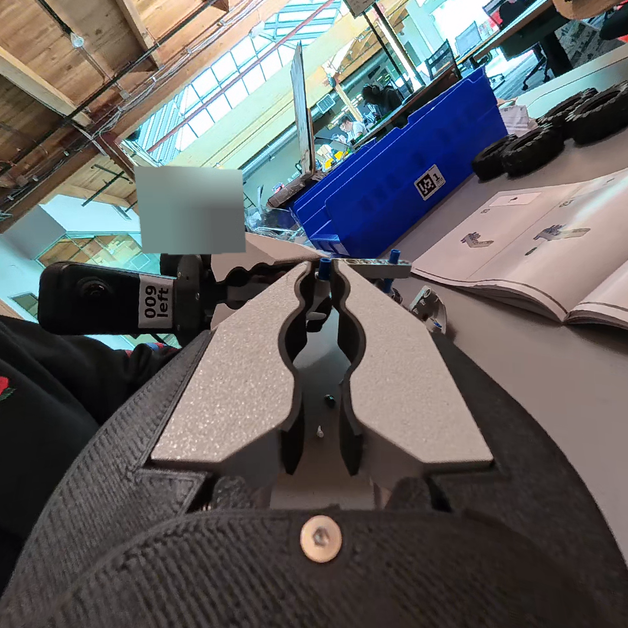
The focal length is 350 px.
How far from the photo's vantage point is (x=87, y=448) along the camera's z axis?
68 mm

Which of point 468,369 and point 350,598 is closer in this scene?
point 350,598

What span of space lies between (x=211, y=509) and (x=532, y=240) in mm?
250

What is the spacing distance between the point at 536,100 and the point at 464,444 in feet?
2.231

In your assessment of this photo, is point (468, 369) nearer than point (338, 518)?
No

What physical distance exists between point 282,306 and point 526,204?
0.287m

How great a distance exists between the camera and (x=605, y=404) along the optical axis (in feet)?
0.444

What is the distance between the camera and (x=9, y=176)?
435.4cm

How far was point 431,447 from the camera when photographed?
0.067 meters

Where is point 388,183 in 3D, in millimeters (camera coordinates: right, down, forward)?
(99, -170, 439)

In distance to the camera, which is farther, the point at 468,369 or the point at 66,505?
the point at 468,369

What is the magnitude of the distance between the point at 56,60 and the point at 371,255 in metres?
4.944

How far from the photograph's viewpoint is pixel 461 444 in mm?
67

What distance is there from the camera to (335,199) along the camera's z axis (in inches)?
16.74

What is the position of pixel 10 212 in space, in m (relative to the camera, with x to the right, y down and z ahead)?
(-3.845, -1.311, 4.485)

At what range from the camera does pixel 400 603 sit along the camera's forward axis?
46mm

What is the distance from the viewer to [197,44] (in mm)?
4445

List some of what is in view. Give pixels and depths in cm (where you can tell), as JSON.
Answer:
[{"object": "open instruction booklet", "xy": [580, 262], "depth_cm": 18.1}, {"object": "grey beam", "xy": [374, 267], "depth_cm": 15.6}, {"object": "small blue pin", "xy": [324, 268]}, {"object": "grey table", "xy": [599, 439], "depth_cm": 12.8}, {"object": "blue bin", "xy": [401, 186], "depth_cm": 44.4}]
